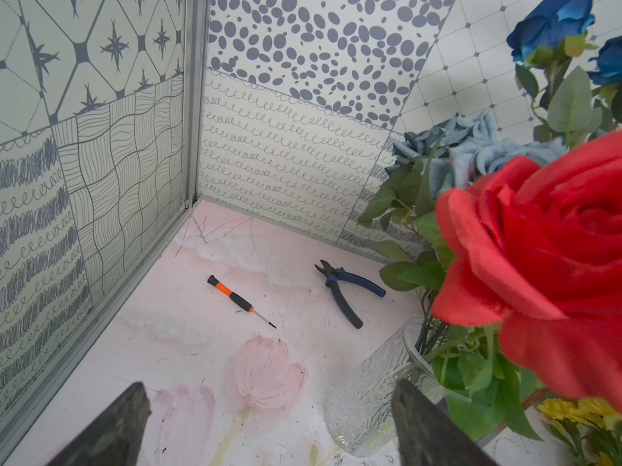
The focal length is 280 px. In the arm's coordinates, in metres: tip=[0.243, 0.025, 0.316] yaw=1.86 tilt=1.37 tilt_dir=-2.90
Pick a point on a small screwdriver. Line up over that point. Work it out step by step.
Small screwdriver: pixel (238, 301)
Spot straight below the gripper: below the image
Offset right in the image ≈ 0.009 m
Offset up in the image ≈ 0.271 m
Image right, in the arm's axes = (cos(yaw), sin(yaw)) = (cos(1.86), sin(1.86)) = (-0.285, 0.958)
Image up, in the arm's axes = (-sin(yaw), cos(yaw)) = (-0.958, -0.285)
Move = offset right × image right + offset up × image up = 0.009 × (-0.285, 0.958) + 0.271 × (-0.958, -0.285) = (-0.262, -0.069) m
New position = tip + move = (0.243, 0.025) + (-0.262, -0.069) = (-0.019, -0.044) m
Distance to move = √((-0.262)² + (-0.069)²) = 0.271 m
Already lined up (within 0.02 m)? 0.271 ≥ 0.02, so no
